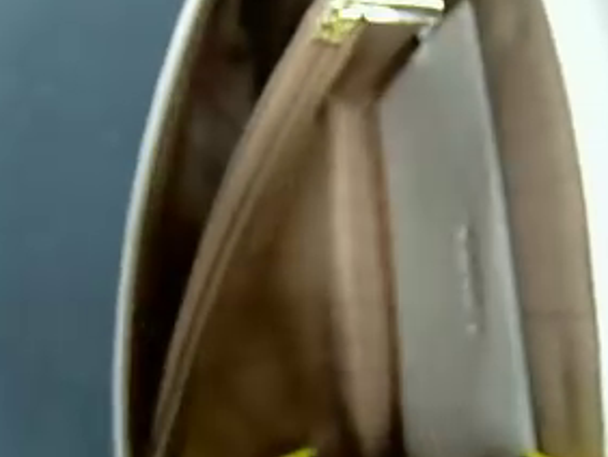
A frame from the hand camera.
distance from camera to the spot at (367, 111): 7.4 in.
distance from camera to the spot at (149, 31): 8.5 in.
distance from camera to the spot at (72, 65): 8.4 in.
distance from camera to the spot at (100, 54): 8.4 in.
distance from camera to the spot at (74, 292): 7.6 in.
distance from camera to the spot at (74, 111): 8.2 in.
